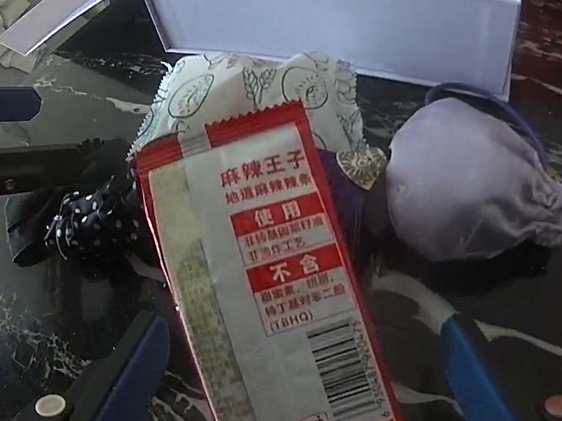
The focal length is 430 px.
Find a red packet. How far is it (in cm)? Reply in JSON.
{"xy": [257, 267], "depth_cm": 12.4}
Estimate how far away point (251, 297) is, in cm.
12.2
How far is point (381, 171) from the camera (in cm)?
15.4
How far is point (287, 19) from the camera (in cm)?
22.5
